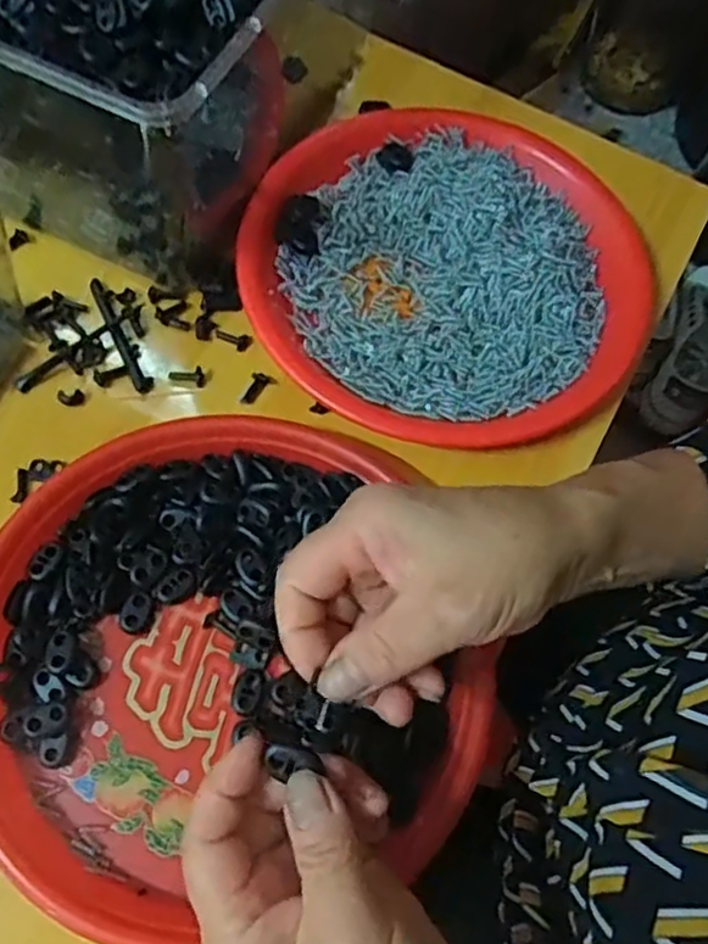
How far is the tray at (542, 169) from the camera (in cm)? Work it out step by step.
Opposite edges: (235, 278), (656, 278)
True size ≈ 24.0 cm
Apparent size = 656 - 235 = 421 px
Focal length ≈ 770 px
Distance = focal length · true size / apparent size = 770 · 24.0 / 421 = 43.9 cm
